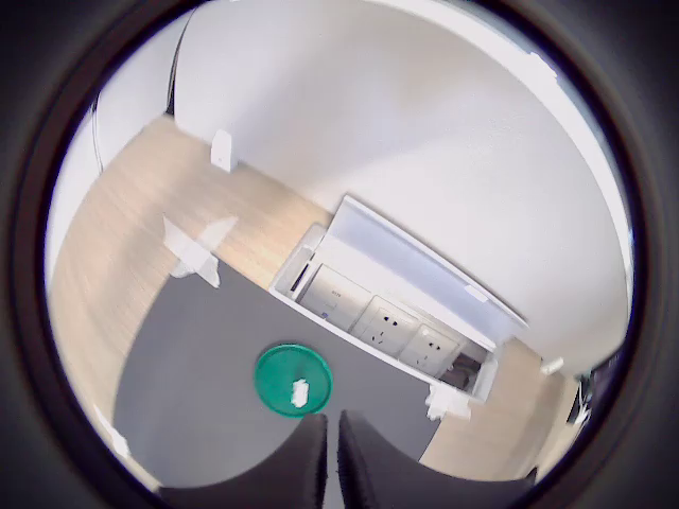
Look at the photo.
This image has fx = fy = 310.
**As seen in the photo, which lies farther from the camera: the point at (463, 283) or the point at (474, 68)? Answer in a sentence.**
The point at (463, 283) is further.

**How far back from the lens is the point at (327, 169)? A rough figure will do. Answer in a sentence.**
It's roughly 32 centimetres from the lens.

**Estimate how far from the lens the point at (220, 380) is. A rough figure will do. Tell me briefly.**
28 centimetres from the camera.

**Estimate how far the point at (474, 68) lies from the point at (463, 283) in the physical scene. A rough figure will do. Tell me briefly.**
approx 26 centimetres

**How far does the point at (395, 428) lie from the point of view of this shot? A rough figure will do. Answer in a sentence.**
The camera is 30 centimetres from the point at (395, 428).

**delta depth the point at (358, 296) vs the point at (157, 277)? A rough figure will do. Tell me briefly.**
16 centimetres.

**The point at (395, 428) and the point at (327, 169): distance? A rough figure will do. Tell me briefly.**
About 32 centimetres.

**What is the Euclidean distance between the point at (220, 380) and the point at (157, 277)? A rough figure will do. Answer in a sentence.**
I get 15 centimetres.

